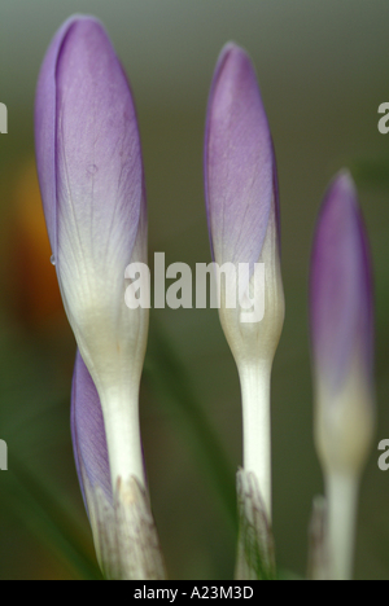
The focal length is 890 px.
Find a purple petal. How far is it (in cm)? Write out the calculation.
Pixel: (87, 144)
Edge pixels: (77, 17), (97, 255)
Size in pixels = √((97 - 77)² + (255 - 17)²) = 239 px
True size ≈ 3.3 cm
Distance from the camera = focal length × true size / size in pixels = 890 × 3.3 / 239 = 12.3 cm
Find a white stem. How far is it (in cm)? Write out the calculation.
Pixel: (257, 426)
Edge pixels: (253, 364), (270, 521)
Size in pixels = √((270 - 253)² + (521 - 364)²) = 158 px
True size ≈ 2.3 cm
Distance from the camera = focal length × true size / size in pixels = 890 × 2.3 / 158 = 13.0 cm
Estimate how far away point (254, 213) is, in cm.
12.6
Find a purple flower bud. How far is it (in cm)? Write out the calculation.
Pixel: (97, 280)
Edge pixels: (78, 16), (125, 575)
Size in pixels = √((125 - 78)² + (575 - 16)²) = 561 px
True size ≈ 8.0 cm
Distance from the camera = focal length × true size / size in pixels = 890 × 8.0 / 561 = 12.7 cm
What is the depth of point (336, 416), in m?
0.117
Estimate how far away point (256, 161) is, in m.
0.124
